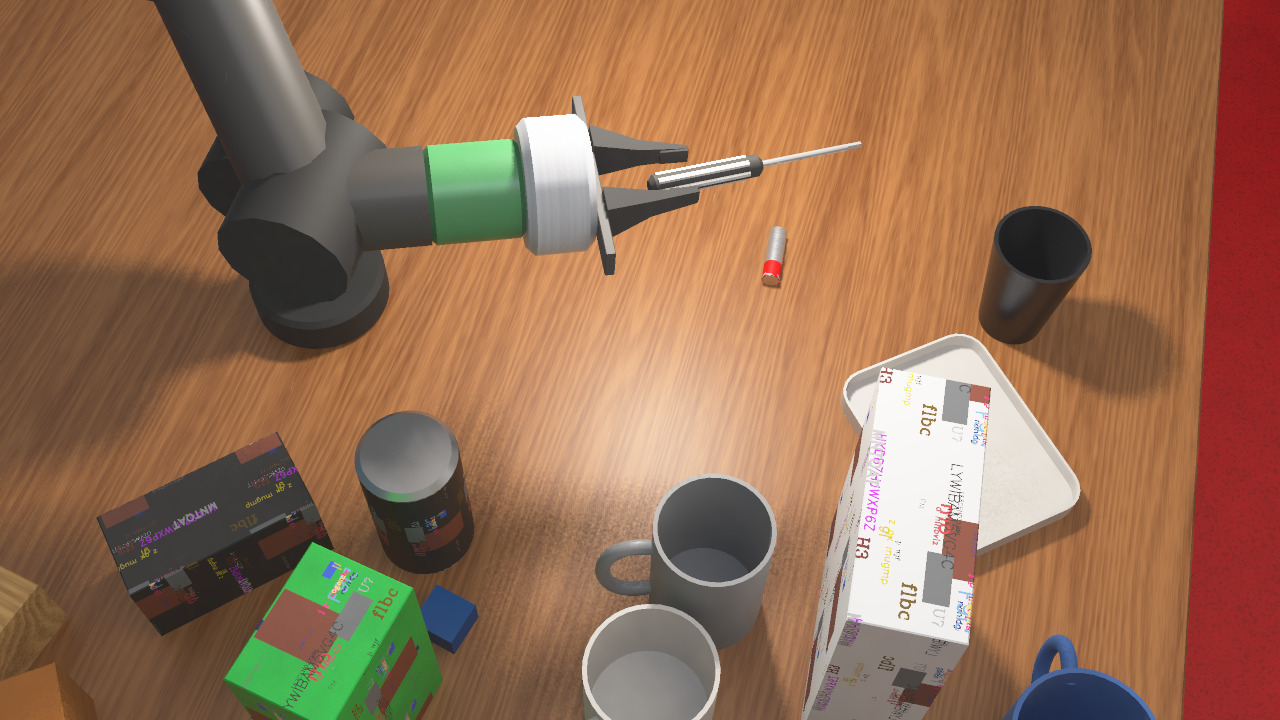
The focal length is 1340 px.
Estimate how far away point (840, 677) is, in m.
0.762
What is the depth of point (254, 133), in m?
0.756
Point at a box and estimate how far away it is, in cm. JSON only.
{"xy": [901, 553], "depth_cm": 71.2}
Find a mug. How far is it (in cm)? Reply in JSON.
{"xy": [705, 548], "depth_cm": 94.8}
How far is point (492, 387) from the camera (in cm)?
102.0
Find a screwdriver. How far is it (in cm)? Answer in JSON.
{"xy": [730, 169], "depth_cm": 83.2}
